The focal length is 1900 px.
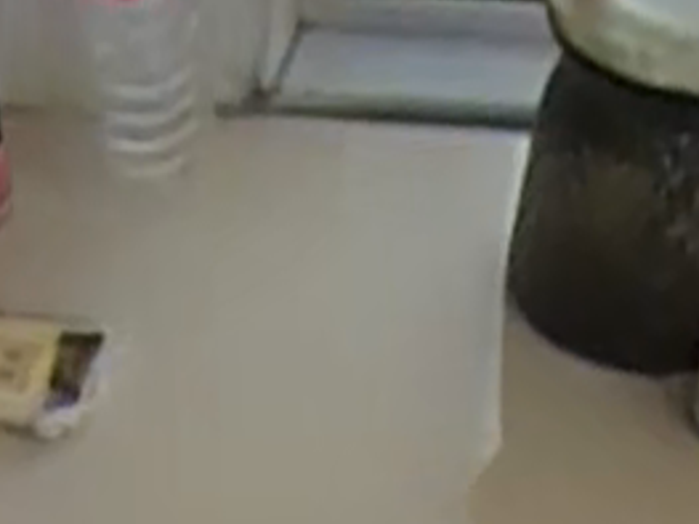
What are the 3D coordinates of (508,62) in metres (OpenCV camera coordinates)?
(0.072, -0.090, 0.855)

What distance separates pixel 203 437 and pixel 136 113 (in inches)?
6.30

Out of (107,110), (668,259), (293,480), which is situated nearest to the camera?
(668,259)

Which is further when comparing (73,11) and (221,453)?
(221,453)

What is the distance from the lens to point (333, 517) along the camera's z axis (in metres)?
0.85

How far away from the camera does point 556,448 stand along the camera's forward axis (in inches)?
31.60

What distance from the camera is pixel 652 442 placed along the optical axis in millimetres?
786

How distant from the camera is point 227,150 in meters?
0.81

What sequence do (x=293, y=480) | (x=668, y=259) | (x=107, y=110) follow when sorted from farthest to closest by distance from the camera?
(x=293, y=480), (x=107, y=110), (x=668, y=259)

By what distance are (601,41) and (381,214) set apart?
0.20m

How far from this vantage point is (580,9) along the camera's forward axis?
0.64 m

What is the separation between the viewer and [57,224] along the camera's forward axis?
80.2 cm

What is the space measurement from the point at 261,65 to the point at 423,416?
0.601ft

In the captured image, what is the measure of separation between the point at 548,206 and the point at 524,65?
16.0cm

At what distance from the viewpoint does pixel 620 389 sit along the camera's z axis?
2.482ft

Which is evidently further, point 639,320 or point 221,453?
point 221,453

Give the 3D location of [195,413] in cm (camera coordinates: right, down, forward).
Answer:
(-6.8, 6.7, 84.0)

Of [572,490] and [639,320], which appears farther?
[572,490]

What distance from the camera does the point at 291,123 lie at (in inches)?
33.09

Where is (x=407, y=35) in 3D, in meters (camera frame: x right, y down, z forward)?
(0.026, -0.101, 0.847)

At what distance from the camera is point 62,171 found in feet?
2.59

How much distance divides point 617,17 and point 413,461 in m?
0.28

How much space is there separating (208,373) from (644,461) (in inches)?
7.58
